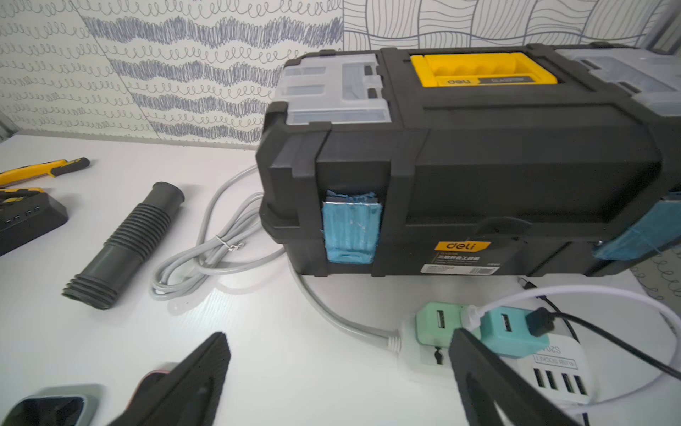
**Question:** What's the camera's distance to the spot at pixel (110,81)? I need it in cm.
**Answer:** 46.0 cm

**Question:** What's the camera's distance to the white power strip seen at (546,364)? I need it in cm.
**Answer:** 22.1 cm

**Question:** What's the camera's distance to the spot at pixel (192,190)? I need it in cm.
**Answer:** 41.2 cm

